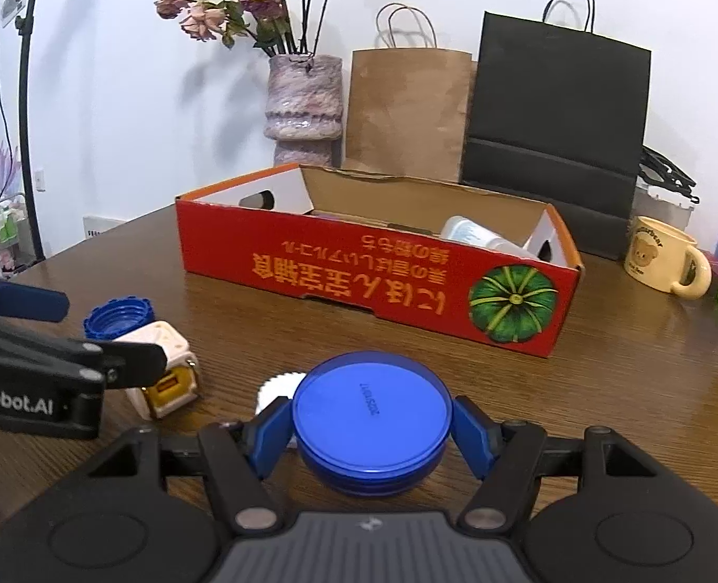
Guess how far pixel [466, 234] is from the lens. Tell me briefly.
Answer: Around 33.1 cm.
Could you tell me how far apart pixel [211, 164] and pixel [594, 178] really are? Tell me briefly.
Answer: About 77.8 cm apart.
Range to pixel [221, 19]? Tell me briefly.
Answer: Roughly 48.4 cm from the viewpoint.
